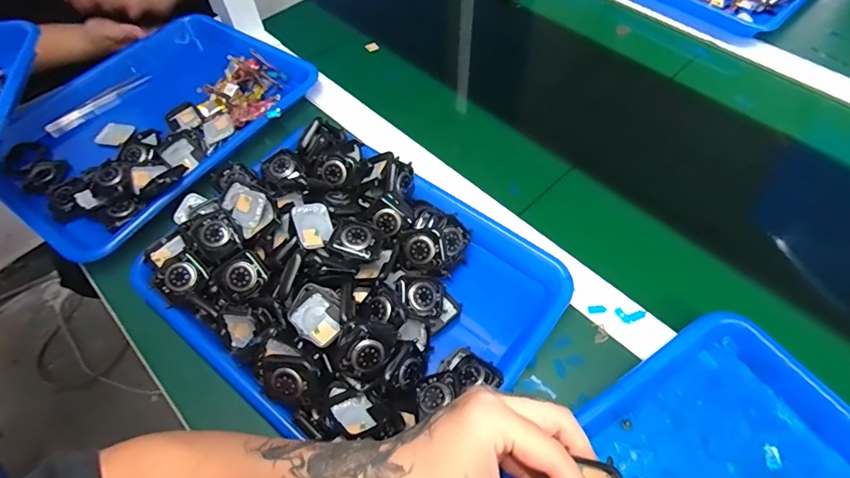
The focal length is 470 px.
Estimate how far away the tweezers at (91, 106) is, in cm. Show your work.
Edge pixels: (47, 133), (149, 75)
True size across the line of sight ≈ 15.4 cm
Size in pixels = √((149 - 47)² + (133 - 75)²) = 117 px
Depth = focal length · true size / size in pixels = 470 · 15.4 / 117 = 61.9 cm
